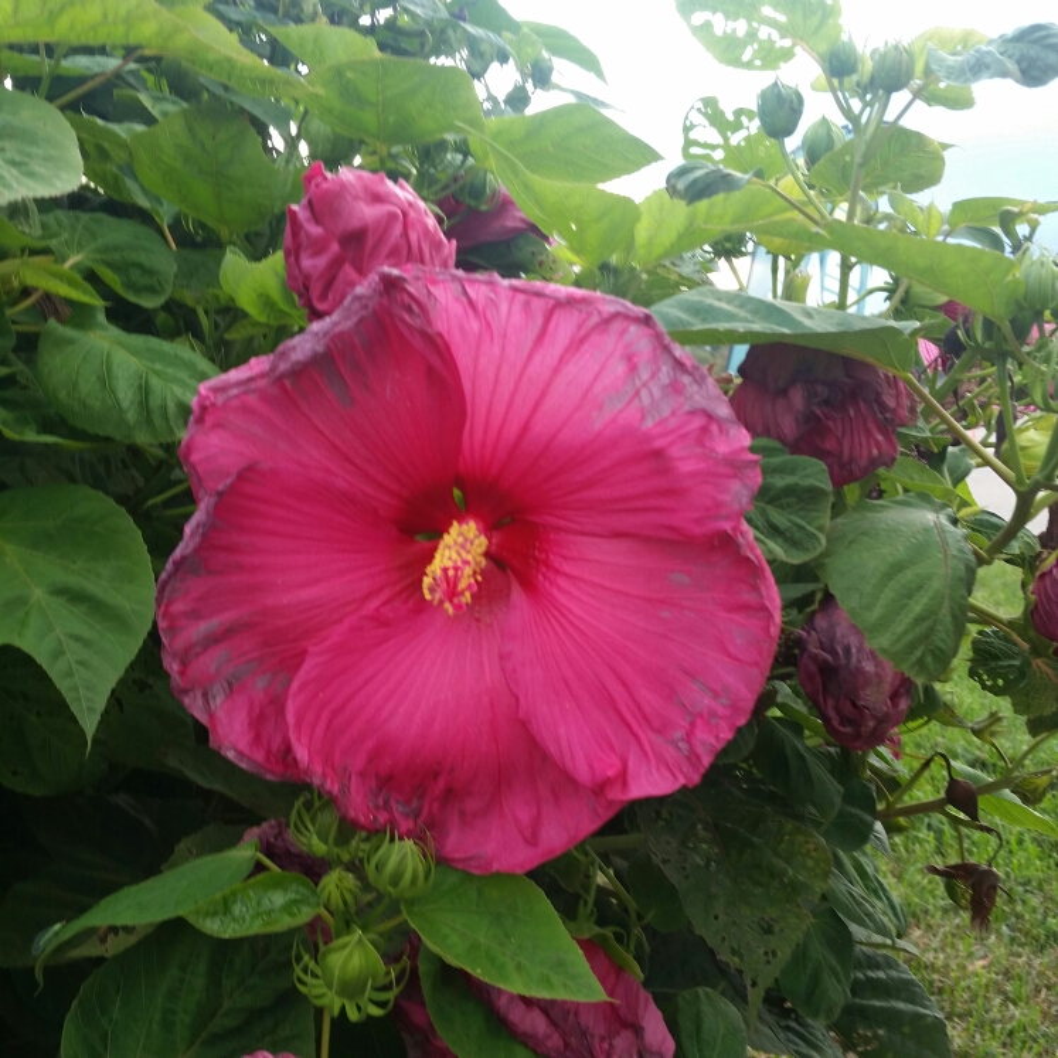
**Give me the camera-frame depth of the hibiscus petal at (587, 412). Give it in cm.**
43.0

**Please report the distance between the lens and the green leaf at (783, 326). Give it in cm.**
51.7

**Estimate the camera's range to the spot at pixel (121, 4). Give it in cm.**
48.8

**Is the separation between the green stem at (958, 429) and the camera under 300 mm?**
No

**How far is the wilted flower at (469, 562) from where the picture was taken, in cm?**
47.3

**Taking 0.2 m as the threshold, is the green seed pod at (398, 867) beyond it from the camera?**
Yes

